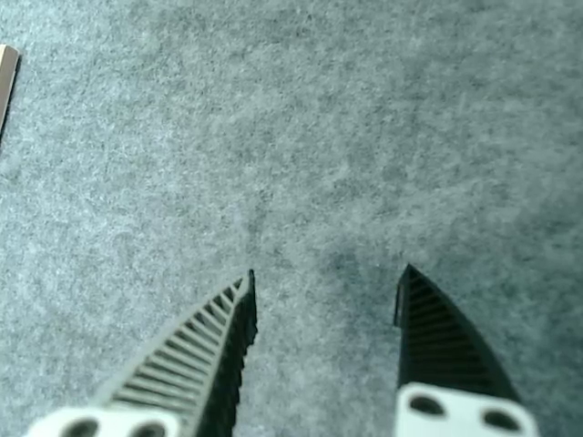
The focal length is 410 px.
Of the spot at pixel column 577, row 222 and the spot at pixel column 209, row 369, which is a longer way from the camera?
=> The spot at pixel column 577, row 222 is further.
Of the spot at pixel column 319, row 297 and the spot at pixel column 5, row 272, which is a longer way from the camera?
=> The spot at pixel column 5, row 272 is further.
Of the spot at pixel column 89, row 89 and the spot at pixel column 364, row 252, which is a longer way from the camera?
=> The spot at pixel column 89, row 89 is further.
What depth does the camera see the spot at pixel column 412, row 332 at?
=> Around 8.9cm.
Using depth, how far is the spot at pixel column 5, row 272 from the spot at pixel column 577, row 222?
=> My estimate is 26.1cm.
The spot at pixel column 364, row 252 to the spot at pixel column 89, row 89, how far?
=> Around 16.8cm.
